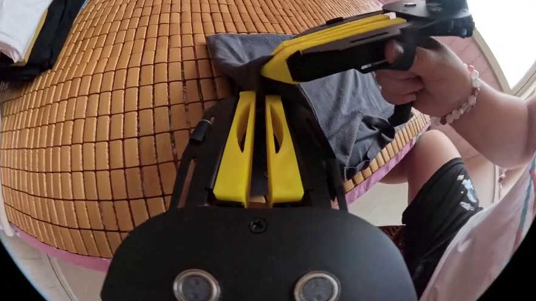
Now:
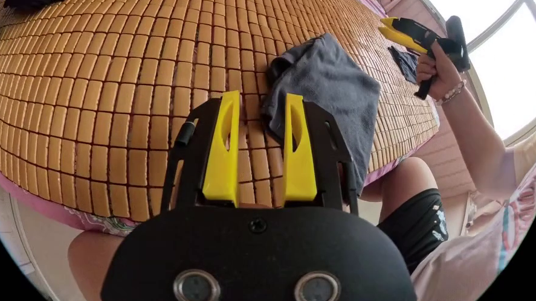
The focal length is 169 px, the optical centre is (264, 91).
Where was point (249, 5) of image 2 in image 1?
[228, 26]
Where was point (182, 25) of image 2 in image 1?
[166, 67]
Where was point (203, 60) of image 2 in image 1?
[194, 97]
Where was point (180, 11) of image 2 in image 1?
[162, 52]
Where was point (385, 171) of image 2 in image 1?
[404, 152]
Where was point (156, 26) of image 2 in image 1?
[142, 75]
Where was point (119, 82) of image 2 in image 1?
[122, 139]
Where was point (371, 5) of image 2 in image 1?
out of view
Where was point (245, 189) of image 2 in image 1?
hidden
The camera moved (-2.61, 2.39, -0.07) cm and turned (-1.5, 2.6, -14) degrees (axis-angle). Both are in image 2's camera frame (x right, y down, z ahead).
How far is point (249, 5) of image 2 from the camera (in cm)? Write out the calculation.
Match in image 1: (228, 26)
Lens distortion: too large to triangulate
Depth by eye ≈ 37.9 cm
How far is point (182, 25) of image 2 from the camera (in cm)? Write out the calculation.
Match in image 1: (166, 67)
Lens distortion: too large to triangulate
Depth by eye ≈ 26.4 cm
